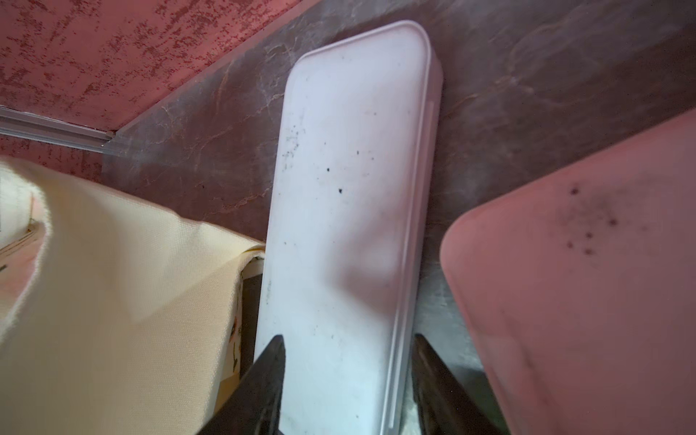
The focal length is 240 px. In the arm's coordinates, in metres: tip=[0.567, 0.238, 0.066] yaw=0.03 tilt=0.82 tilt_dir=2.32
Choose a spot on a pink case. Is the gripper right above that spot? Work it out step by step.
Pink case: at (583, 282)
Where the gripper would land: (366, 340)
Offset right in the picture ≈ 0.072 m
Offset up in the picture ≈ 0.029 m
Picture right, in the arm's axes = (cos(yaw), sin(yaw)) = (cos(0.03), sin(0.03)) = (1.000, 0.030)
Picture up, in the arm's axes = (-sin(yaw), cos(yaw)) = (-0.030, 1.000)
Move = offset right × picture right + offset up × picture up = 0.072 × (1.000, 0.030) + 0.029 × (-0.030, 1.000) = (0.071, 0.031) m
New position = tip + move = (0.567, 0.238) + (0.071, 0.031) = (0.638, 0.269) m
Distance to move = √(0.071² + 0.031²) = 0.077 m
Lined up (within 0.02 m)? 0.077 ≥ 0.02, so no
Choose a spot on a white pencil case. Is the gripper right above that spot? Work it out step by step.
White pencil case: at (350, 189)
Where the gripper would land: (366, 340)
Offset right in the picture ≈ -0.007 m
Offset up in the picture ≈ 0.064 m
Picture right, in the arm's axes = (cos(yaw), sin(yaw)) = (cos(0.03), sin(0.03)) = (1.000, 0.030)
Picture up, in the arm's axes = (-sin(yaw), cos(yaw)) = (-0.030, 1.000)
Move = offset right × picture right + offset up × picture up = -0.007 × (1.000, 0.030) + 0.064 × (-0.030, 1.000) = (-0.009, 0.064) m
New position = tip + move = (0.567, 0.238) + (-0.009, 0.064) = (0.558, 0.302) m
Distance to move = √((-0.009)² + 0.064²) = 0.065 m
Lined up (within 0.02 m)? 0.065 ≥ 0.02, so no
